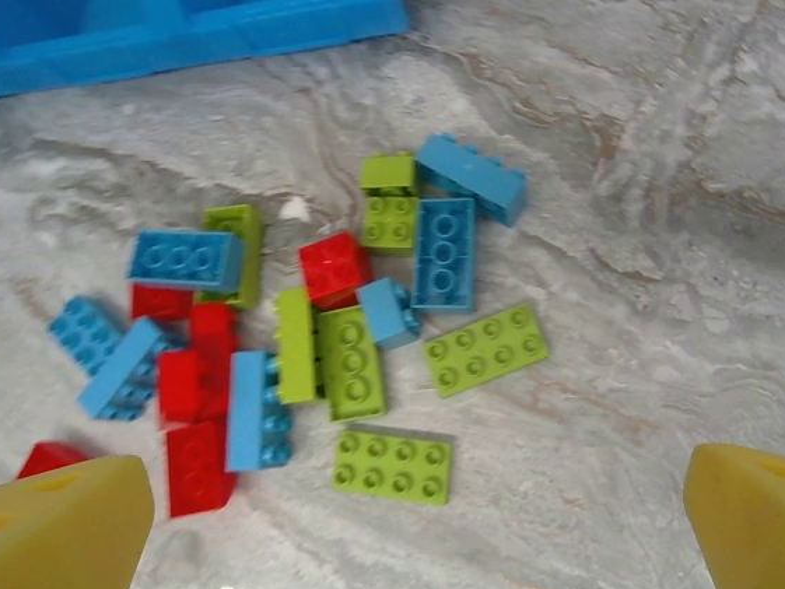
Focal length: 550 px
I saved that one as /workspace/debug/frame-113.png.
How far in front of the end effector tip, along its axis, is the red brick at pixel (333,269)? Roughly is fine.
Close to 204 mm.

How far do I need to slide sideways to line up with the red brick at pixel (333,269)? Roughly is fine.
Maybe 43 mm left.

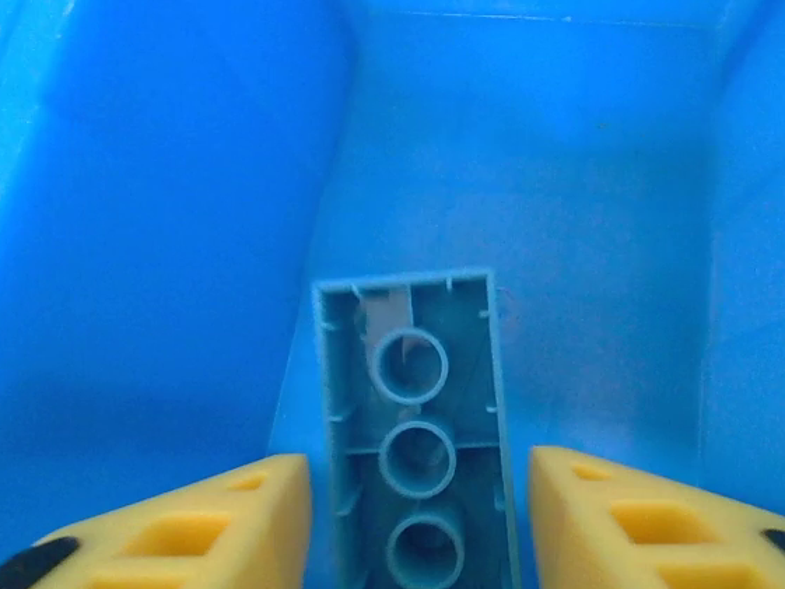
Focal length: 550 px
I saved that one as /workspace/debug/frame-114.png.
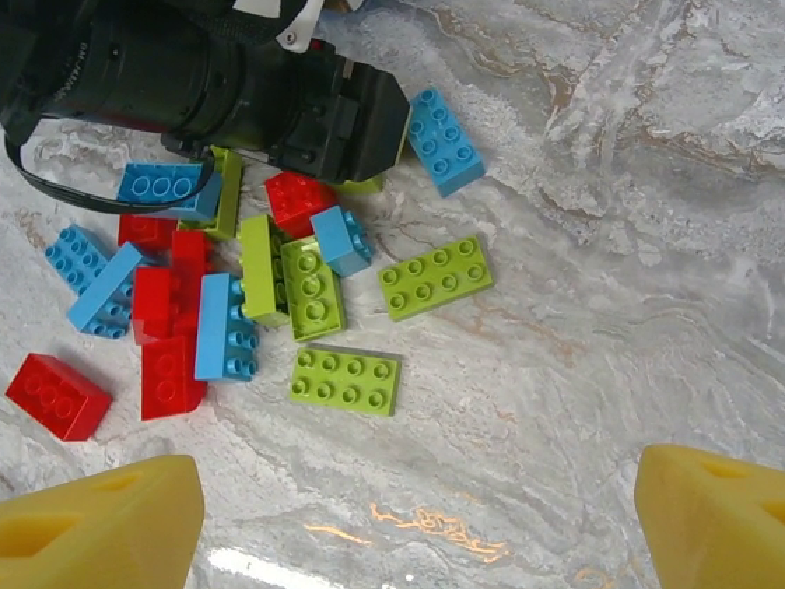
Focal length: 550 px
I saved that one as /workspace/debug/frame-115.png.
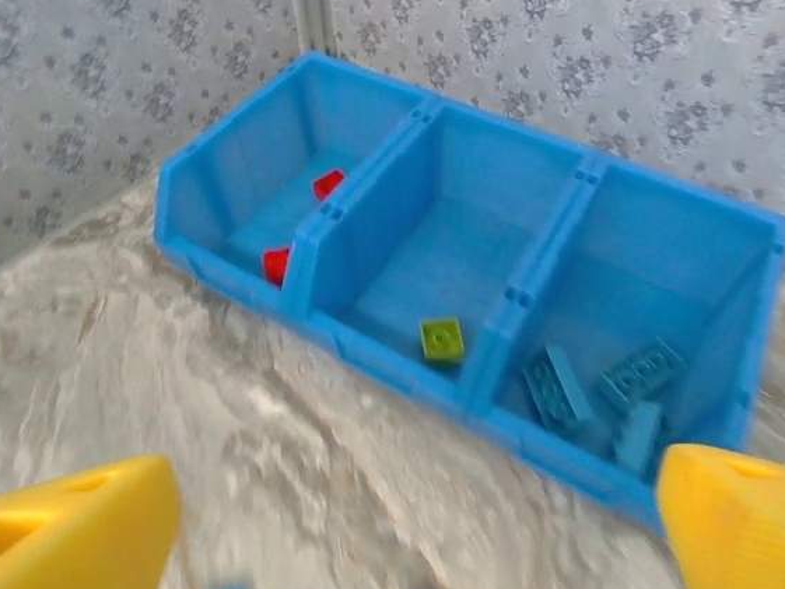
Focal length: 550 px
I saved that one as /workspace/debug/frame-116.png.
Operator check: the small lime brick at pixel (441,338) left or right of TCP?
My answer: right.

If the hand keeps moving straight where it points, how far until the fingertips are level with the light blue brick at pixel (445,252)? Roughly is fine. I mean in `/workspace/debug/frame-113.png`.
About 218 mm along the axis.

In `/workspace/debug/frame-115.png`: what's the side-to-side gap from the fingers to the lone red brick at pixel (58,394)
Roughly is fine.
For the lone red brick at pixel (58,394): 231 mm left.

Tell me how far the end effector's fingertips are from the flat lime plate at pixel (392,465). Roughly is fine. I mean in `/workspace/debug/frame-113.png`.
Close to 210 mm.

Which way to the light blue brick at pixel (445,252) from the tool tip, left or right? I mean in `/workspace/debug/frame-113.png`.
Right!

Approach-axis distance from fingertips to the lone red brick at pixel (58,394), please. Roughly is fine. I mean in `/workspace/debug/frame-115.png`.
Roughly 216 mm.

